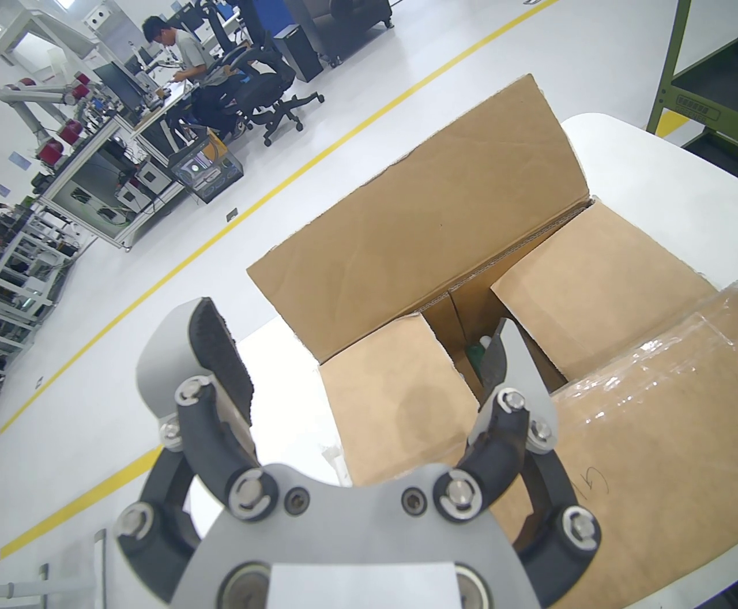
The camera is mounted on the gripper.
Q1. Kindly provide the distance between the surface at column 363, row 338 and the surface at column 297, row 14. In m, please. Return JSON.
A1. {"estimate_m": 3.63}

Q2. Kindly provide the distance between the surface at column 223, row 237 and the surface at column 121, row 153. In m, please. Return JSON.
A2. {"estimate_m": 1.92}

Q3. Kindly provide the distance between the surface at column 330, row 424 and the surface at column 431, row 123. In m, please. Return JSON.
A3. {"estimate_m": 1.84}

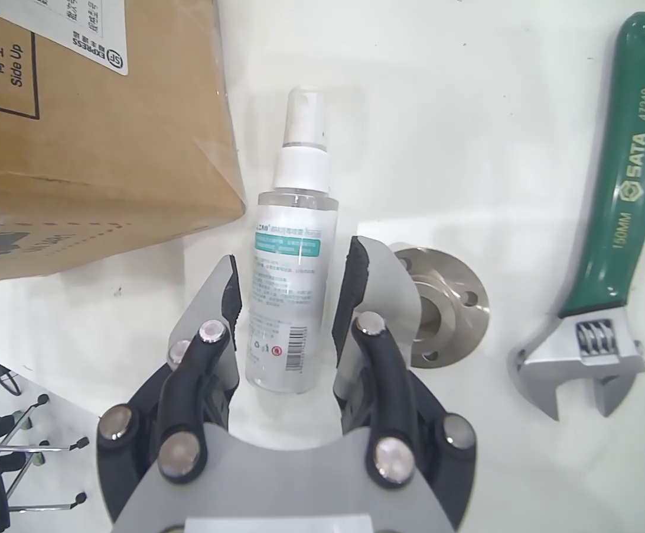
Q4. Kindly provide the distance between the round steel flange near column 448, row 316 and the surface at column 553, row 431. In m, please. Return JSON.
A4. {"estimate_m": 0.07}

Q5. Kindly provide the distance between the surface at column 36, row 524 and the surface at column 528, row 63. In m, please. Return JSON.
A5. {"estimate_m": 3.79}

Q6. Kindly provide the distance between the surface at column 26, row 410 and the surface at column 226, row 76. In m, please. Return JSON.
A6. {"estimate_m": 2.79}

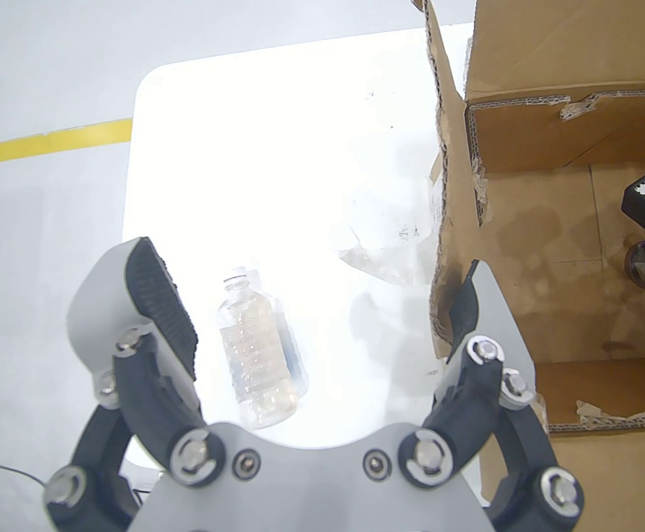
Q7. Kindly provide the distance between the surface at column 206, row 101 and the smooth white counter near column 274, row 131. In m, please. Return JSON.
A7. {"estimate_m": 0.12}

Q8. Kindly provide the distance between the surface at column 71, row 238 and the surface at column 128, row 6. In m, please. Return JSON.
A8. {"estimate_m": 1.05}

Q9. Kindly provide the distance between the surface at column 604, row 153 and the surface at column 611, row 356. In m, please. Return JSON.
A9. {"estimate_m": 0.22}

